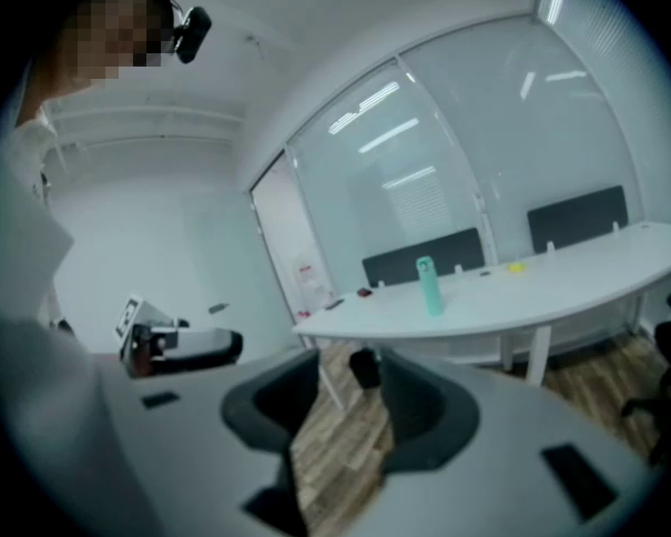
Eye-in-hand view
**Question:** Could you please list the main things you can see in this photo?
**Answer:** I can see white tables, a bottle, dark desk panels, glass partitions, a wood-look floor, a black gripper and part of a person.

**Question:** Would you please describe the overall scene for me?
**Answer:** This is a fisheye view of a bright, office-like room with white walls and large glass partitions. A long white table with a bottle and a few small items on it stands near the glass, while black gripper fingers reach over a pale surface in the foreground. A person is partly visible on the left.

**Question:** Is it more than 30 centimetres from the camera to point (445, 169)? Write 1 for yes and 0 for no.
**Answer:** 1

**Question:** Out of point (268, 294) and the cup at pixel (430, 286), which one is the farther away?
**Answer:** point (268, 294)

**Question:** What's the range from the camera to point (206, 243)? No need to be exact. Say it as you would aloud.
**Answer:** one hundred sixty-seven centimetres

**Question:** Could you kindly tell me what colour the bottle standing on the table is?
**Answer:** The bottle is a turquoise or mint green colour.

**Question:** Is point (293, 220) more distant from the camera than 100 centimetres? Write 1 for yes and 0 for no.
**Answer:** 1

